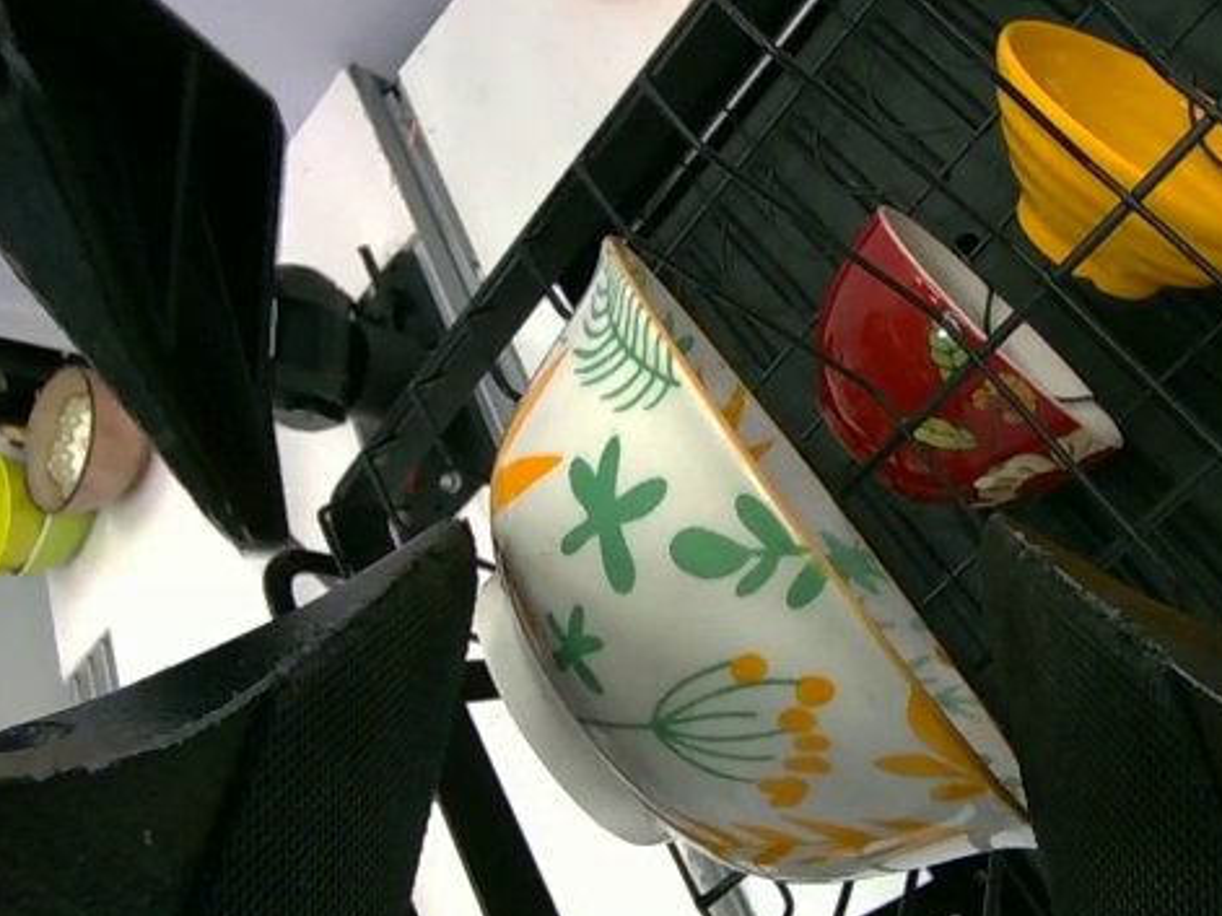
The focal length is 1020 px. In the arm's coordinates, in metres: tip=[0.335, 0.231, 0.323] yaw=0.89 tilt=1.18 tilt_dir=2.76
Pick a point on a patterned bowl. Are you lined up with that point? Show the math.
Patterned bowl: pixel (714, 621)
Going straight down, the gripper lands at: (729, 507)
Error right in the image ≈ 0.013 m
Error up in the image ≈ -0.016 m
Image right, in the arm's axes = (cos(yaw), sin(yaw)) = (cos(0.89), sin(0.89)) = (0.629, 0.777)
Image up, in the arm's axes = (-sin(yaw), cos(yaw)) = (-0.777, 0.629)
Move = error right × image right + error up × image up = 0.013 × (0.629, 0.777) + (-0.016) × (-0.777, 0.629) = (0.021, 0.000) m
Target = tip + move = (0.335, 0.231) + (0.021, 0.000) = (0.356, 0.231) m
Length of the move = √(0.021² + 0.000²) = 0.021 m
Lined up (within 0.02 m)? 0.021 ≥ 0.02, so no
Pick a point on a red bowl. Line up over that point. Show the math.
Red bowl: pixel (893, 349)
Going straight down, the gripper lands at: (729, 507)
Error right in the image ≈ -0.055 m, ignoring height (the point only appears right of the landing spot because of the viewpoint)
Error up in the image ≈ 0.063 m
Image right, in the arm's axes = (cos(yaw), sin(yaw)) = (cos(0.89), sin(0.89)) = (0.629, 0.777)
Image up, in the arm's axes = (-sin(yaw), cos(yaw)) = (-0.777, 0.629)
Move = error right × image right + error up × image up = -0.055 × (0.629, 0.777) + 0.063 × (-0.777, 0.629) = (-0.084, -0.003) m
Target = tip + move = (0.335, 0.231) + (-0.084, -0.003) = (0.251, 0.228) m
Length of the move = √((-0.084)² + (-0.003)²) = 0.084 m
Lined up to begin with (within 0.02 m)? 0.084 ≥ 0.02, so no
